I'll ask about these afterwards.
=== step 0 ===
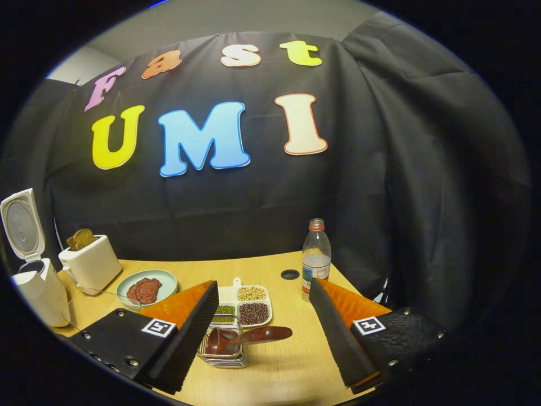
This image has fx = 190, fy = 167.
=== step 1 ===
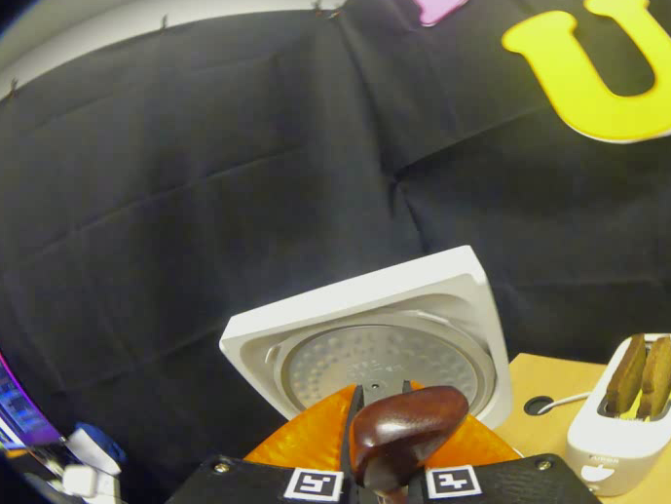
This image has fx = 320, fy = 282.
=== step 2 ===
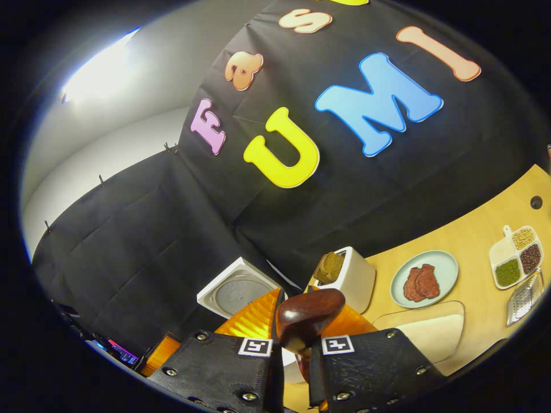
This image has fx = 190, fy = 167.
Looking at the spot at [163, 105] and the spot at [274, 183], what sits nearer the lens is the spot at [274, 183].
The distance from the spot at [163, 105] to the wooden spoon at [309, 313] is 291.6 cm.
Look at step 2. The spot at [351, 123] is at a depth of 48.6 cm.
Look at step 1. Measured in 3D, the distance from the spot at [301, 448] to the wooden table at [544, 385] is 56.4 cm.
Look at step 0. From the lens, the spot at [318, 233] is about 34.6 cm away.
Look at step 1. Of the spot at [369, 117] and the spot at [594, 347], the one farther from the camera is the spot at [369, 117].
